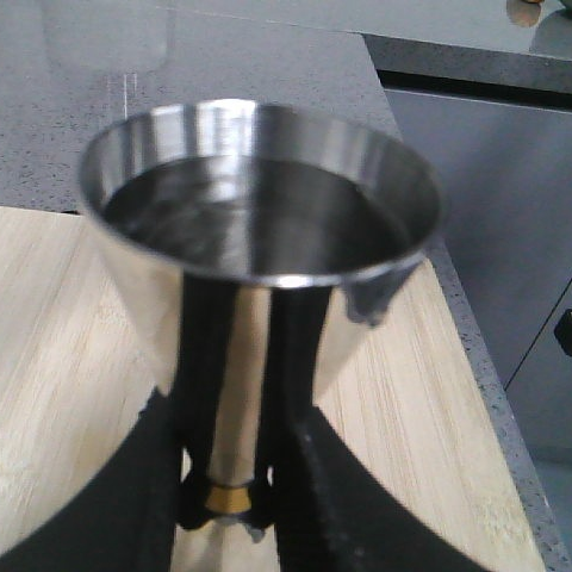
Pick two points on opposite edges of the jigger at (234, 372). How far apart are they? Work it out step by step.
Actual size: about 7.4 cm
Opposite edges: (234, 100), (234, 522)
Apparent size = 522 - 100 = 422 px
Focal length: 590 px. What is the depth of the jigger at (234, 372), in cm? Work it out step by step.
Distance from the camera = focal length * actual size / apparent size = 590 * 7.4 / 422 = 10.3 cm
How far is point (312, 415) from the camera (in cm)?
9.5
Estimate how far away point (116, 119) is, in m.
0.438
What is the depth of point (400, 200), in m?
0.094
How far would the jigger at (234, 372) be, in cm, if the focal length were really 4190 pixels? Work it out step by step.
Distance from the camera = focal length * actual size / apparent size = 4190 * 7.4 / 422 = 73.5 cm
